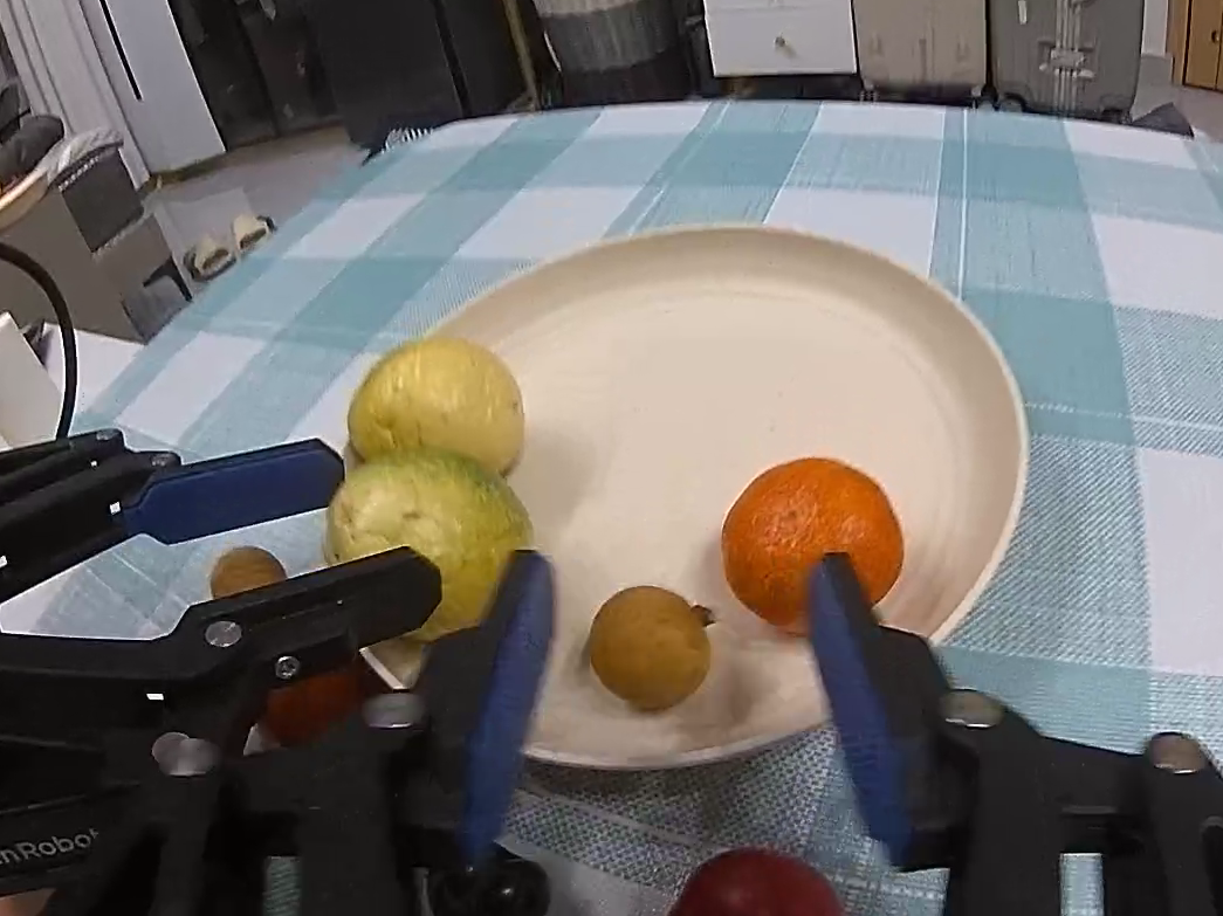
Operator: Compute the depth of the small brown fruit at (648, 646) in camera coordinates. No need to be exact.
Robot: About 0.16 m.
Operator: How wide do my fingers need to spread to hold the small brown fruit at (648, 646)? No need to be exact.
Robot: About 0.03 m.
